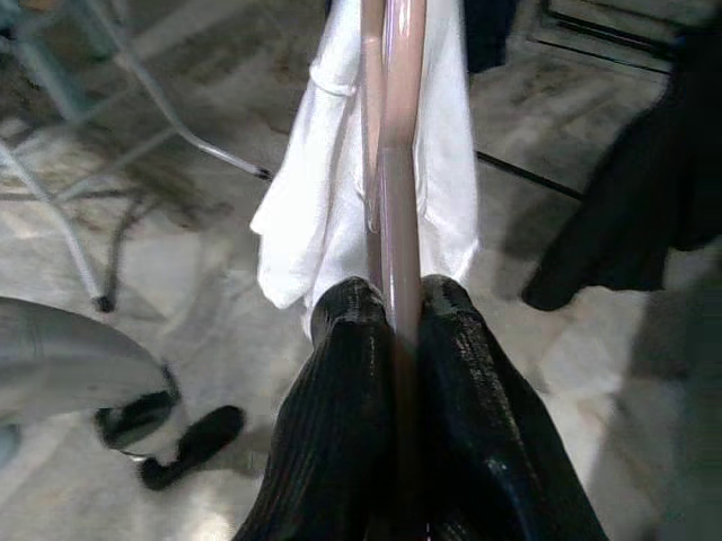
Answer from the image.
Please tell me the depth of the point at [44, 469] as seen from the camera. 797 mm or so.
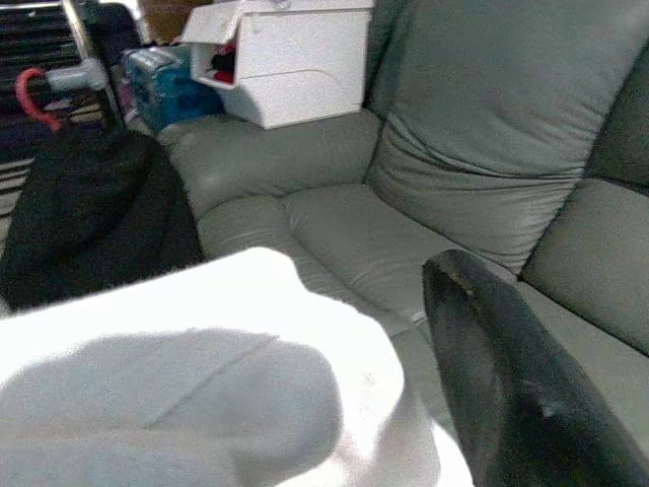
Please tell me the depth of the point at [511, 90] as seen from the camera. 830 mm or so.
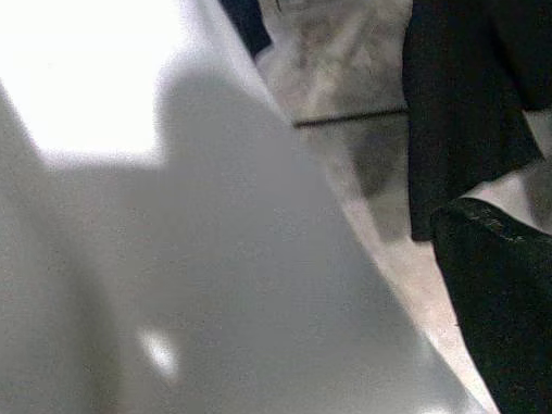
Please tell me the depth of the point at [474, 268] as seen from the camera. 85 mm or so.
